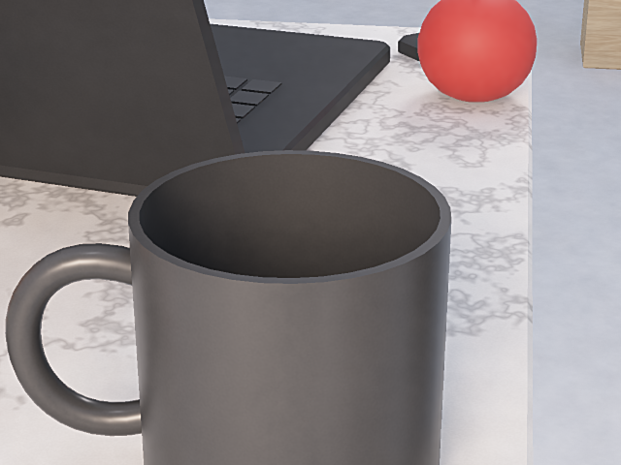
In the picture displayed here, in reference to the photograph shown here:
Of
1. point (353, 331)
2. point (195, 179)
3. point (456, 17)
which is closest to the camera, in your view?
point (353, 331)

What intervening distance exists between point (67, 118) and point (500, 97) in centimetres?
23.9

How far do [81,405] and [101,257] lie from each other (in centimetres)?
4.9

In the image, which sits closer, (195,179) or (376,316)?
(376,316)

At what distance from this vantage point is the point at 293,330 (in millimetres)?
326

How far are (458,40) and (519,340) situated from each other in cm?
23.6

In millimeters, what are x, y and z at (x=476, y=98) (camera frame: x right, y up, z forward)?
(85, 69, 681)

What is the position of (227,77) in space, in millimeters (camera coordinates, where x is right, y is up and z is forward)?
(-43, 81, 692)

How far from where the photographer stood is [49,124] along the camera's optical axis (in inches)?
22.19

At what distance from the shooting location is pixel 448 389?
0.44 meters

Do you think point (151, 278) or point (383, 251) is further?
point (383, 251)

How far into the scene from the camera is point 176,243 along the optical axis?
389 mm

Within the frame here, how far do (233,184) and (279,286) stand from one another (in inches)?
3.23

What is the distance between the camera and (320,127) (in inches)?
25.42

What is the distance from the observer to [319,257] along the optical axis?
1.347 feet

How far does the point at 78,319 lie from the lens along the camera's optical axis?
0.48m

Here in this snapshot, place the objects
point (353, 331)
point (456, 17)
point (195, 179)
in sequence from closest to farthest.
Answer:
1. point (353, 331)
2. point (195, 179)
3. point (456, 17)

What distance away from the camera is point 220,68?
0.51 m

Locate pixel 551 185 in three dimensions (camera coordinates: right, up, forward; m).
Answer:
(0.449, 0.088, 2.471)

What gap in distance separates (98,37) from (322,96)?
7.14 inches

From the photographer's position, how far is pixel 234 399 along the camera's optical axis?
337mm

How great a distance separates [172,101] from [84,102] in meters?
0.04
